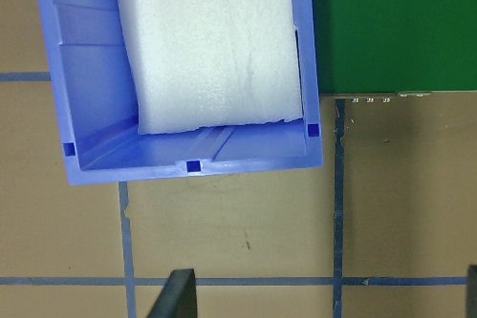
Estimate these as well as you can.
How far apart are the jaw tips and the blue plastic bin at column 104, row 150 (centimetres)? Answer in a sentence. Answer: The gap between the jaw tips and the blue plastic bin is about 28.2 cm.
